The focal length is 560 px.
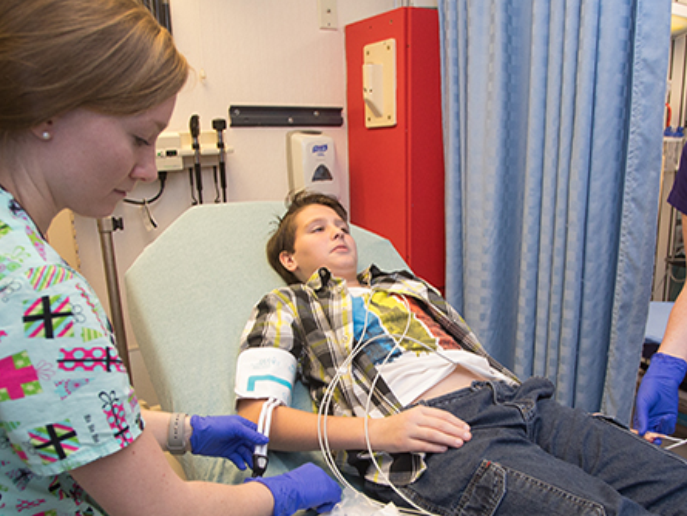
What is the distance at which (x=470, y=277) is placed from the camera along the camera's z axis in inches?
83.0

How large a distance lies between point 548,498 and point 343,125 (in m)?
2.12

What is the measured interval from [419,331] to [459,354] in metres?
0.13

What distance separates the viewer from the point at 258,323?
4.54 ft

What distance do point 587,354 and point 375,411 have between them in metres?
0.87

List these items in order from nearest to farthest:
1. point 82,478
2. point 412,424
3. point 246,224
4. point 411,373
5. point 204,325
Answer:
point 82,478 → point 412,424 → point 411,373 → point 204,325 → point 246,224

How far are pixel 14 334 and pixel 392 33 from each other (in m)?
1.95

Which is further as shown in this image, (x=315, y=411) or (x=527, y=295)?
(x=527, y=295)

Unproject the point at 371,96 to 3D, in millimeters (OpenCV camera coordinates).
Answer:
(125, -671, 2347)

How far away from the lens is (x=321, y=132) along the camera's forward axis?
8.80ft

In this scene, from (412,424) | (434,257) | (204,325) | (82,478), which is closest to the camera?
(82,478)

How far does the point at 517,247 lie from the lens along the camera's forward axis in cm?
205

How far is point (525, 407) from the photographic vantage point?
1132 mm

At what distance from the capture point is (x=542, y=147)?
5.94 ft

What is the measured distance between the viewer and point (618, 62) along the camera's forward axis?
60.2 inches

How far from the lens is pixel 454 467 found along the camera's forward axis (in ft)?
3.34

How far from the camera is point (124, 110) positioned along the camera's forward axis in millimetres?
714

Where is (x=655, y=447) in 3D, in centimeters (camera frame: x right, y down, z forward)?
(59, 36, 101)

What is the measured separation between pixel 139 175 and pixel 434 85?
1658 mm

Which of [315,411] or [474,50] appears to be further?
[474,50]

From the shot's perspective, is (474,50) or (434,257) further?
(434,257)

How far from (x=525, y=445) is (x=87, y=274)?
6.47ft

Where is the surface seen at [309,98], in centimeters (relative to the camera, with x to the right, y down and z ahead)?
(-14, -74, 264)
